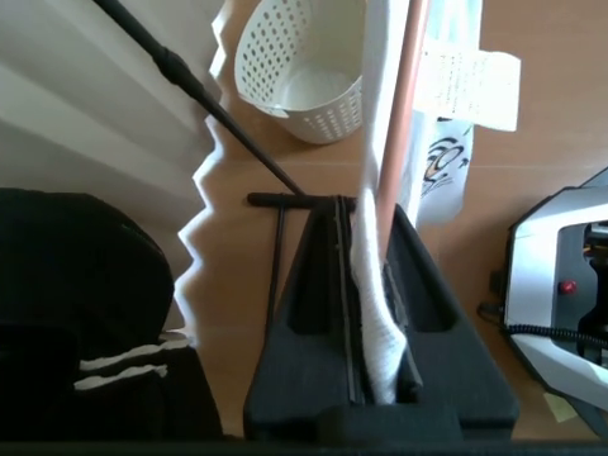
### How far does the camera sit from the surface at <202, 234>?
142.7 centimeters.

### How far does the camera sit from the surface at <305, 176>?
136.6 centimeters.

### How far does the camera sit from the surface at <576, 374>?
87.7 centimeters.

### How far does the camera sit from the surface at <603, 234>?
93.8 centimeters.

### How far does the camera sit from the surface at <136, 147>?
108.9 centimeters.

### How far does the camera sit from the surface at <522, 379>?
104.6 centimeters.

